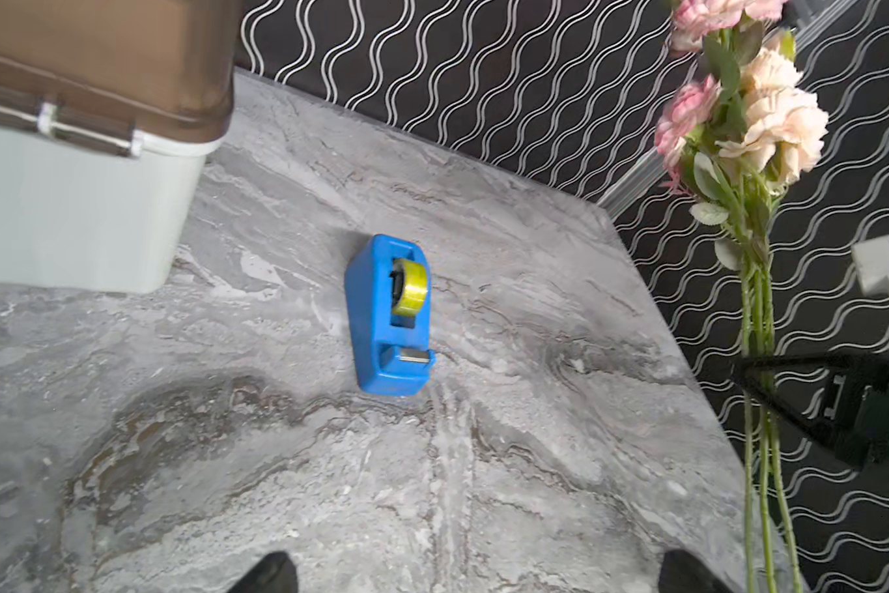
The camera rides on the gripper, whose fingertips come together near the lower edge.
<question>You're trying to reach the blue tape dispenser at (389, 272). Move left or right?</question>
<answer>left</answer>
<question>Teleop check — nudging the hand 580 millimetres forward, would it still be short of the blue tape dispenser?</question>
<answer>no</answer>
